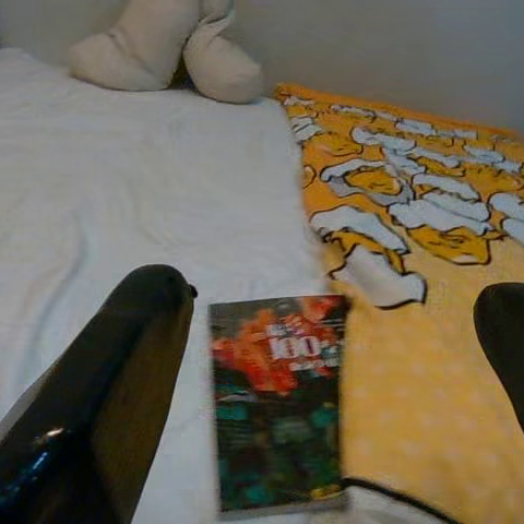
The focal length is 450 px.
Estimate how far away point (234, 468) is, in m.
0.298
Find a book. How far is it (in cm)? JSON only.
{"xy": [275, 346], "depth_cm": 38.8}
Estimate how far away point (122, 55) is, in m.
1.039
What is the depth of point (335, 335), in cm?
40.5
